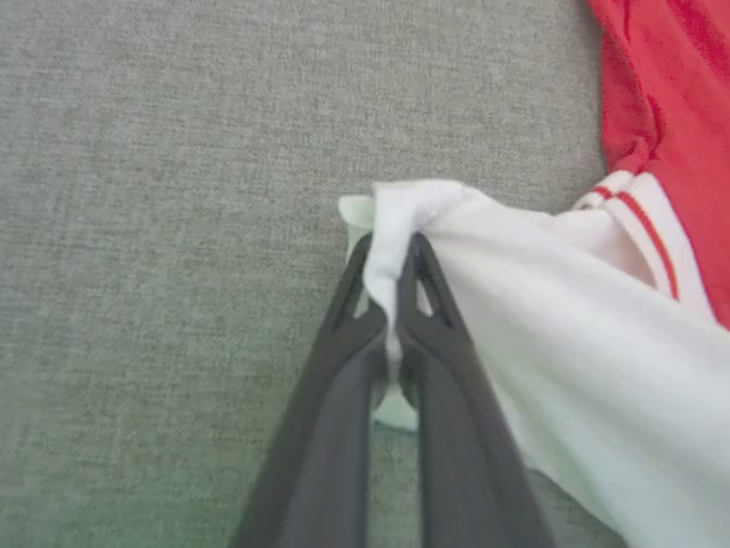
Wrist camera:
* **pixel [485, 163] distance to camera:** 5 in.
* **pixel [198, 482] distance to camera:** 4 in.
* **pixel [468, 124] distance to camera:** 5 in.
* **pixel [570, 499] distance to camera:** 5 in.
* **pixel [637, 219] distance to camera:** 5 in.
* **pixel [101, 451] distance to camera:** 4 in.
